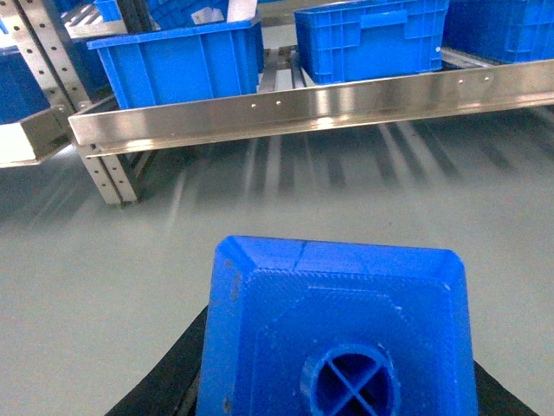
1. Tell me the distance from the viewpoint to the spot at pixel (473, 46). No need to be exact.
I'd estimate 39 inches.
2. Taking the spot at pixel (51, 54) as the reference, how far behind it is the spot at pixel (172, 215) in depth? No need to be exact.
Something like 10 inches.
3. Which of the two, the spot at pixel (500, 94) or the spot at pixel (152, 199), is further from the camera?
My answer is the spot at pixel (152, 199).
